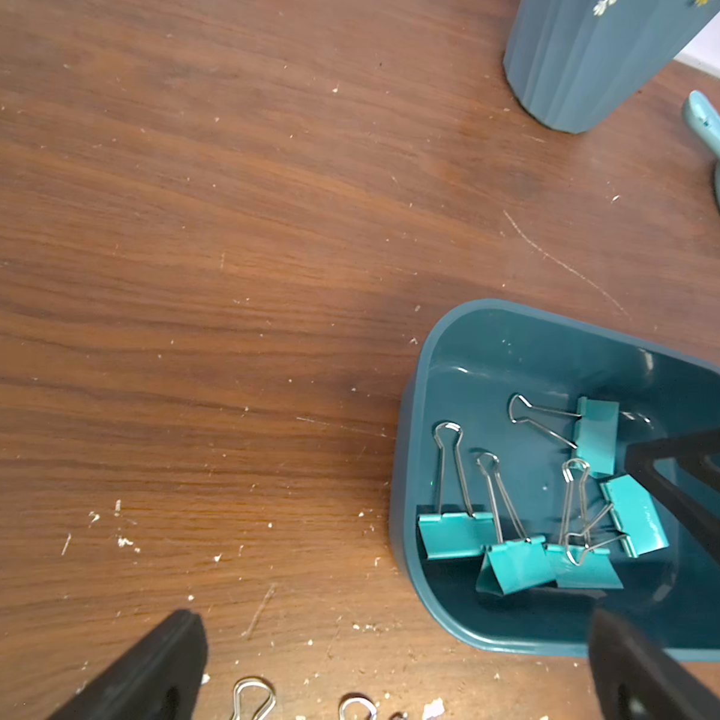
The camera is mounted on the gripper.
Turn the picture a quarter turn clockwise: would the teal binder clip at pixel <456, 533> be above or below the teal-green binder clip at pixel <588, 573>?
A) below
B) above
Answer: B
For the shortest reach from an image edge to the teal-green binder clip at pixel <588, 573>, should the arm enter from the right or left edge?
A) left
B) right
Answer: B
In normalised coordinates running from -1 at the right edge to +1 at the left edge, is the dark teal storage box at pixel <500, 348>'s horizontal coordinate negative or positive?
A) positive
B) negative
Answer: B
